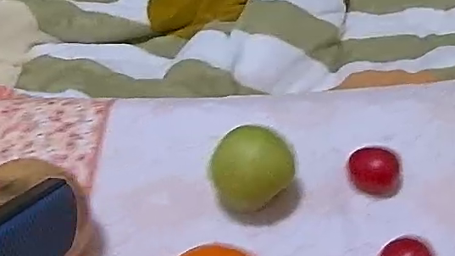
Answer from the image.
The green apple width? Give it in mm.
Answer:
54
